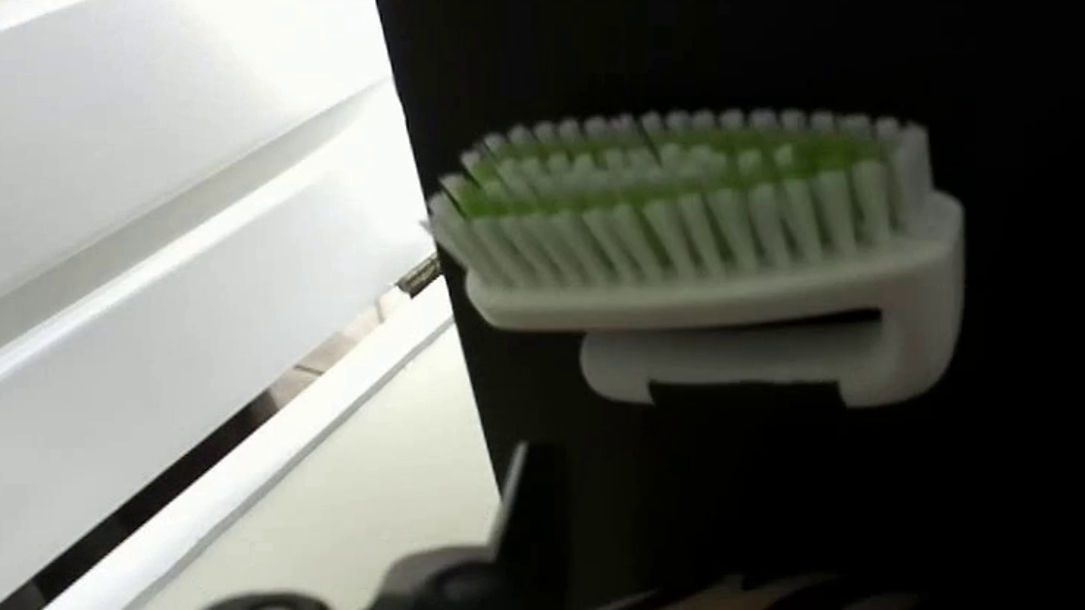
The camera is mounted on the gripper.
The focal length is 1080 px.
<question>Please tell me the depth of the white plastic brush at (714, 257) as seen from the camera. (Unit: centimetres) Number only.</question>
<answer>19.7</answer>
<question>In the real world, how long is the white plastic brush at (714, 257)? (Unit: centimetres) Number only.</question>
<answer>10.3</answer>
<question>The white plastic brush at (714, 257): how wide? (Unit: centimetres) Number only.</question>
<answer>5.9</answer>
